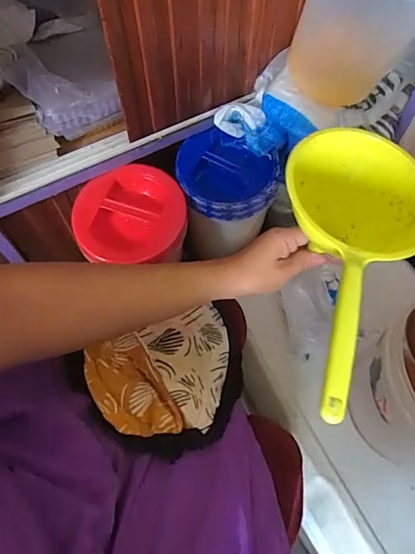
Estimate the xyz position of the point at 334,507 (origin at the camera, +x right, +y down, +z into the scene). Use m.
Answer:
(0.151, 0.262, 0.592)

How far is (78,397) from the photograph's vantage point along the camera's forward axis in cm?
46.7

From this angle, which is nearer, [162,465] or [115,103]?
[162,465]

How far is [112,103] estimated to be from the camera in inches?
23.80

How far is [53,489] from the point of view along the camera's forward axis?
1.280ft

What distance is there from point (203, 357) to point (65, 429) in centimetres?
15.5

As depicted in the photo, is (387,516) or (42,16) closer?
(387,516)

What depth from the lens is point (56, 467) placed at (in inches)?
16.09

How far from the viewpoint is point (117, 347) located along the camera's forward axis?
1.588ft

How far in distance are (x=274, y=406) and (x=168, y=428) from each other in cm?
19.7

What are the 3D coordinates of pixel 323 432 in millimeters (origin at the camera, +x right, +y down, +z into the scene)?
(147, 186, 612)

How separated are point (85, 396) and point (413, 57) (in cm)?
62.0

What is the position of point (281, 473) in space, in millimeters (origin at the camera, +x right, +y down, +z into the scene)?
(77, 194, 512)

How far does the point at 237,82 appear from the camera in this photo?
2.140 feet

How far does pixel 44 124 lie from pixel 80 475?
415 millimetres

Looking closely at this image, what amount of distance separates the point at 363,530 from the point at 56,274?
460 mm

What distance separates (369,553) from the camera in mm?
573

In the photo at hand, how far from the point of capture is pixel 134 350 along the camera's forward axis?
19.16 inches

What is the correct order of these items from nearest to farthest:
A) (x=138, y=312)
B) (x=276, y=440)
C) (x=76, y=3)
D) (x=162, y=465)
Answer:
(x=138, y=312) < (x=162, y=465) < (x=276, y=440) < (x=76, y=3)

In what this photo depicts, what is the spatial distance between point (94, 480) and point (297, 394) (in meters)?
0.30

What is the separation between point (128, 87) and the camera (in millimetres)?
537

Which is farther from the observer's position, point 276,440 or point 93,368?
point 276,440

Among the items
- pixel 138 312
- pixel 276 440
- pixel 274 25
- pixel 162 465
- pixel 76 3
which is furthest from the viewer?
pixel 76 3
